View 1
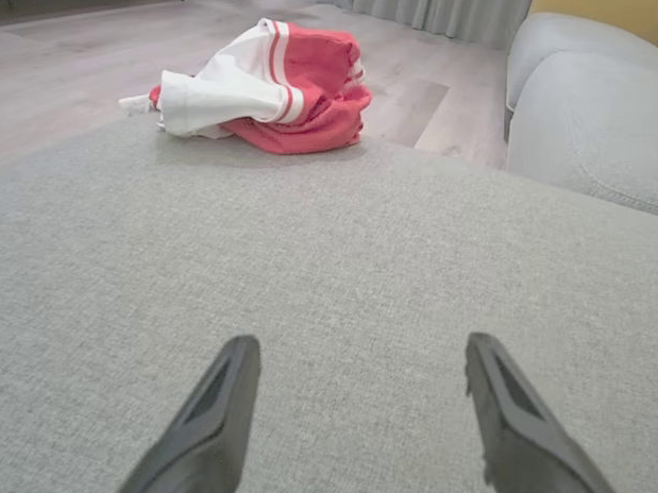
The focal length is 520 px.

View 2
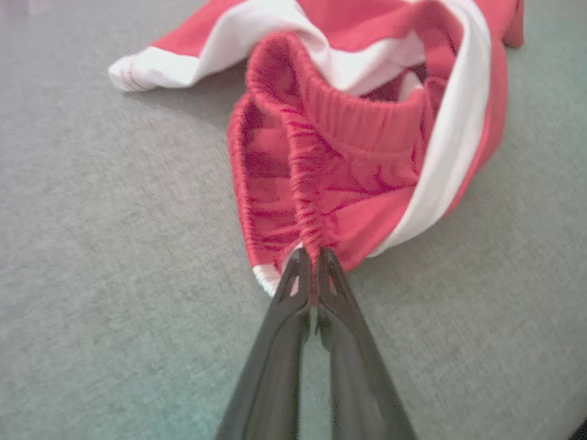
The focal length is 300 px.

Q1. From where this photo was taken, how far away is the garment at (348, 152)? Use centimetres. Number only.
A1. 10.5

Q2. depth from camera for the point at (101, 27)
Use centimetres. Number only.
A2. 22.5

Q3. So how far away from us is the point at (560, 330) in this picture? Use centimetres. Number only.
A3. 11.8

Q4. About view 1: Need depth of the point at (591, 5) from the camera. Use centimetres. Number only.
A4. 247.6

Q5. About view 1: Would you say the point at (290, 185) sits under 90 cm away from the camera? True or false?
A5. true

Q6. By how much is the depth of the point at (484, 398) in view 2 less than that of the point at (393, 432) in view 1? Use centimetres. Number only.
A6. 9.5

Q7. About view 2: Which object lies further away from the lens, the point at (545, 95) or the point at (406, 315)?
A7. point at (545, 95)

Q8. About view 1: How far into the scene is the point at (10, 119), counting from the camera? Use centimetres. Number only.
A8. 129.9

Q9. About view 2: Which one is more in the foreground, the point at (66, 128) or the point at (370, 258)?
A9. point at (370, 258)

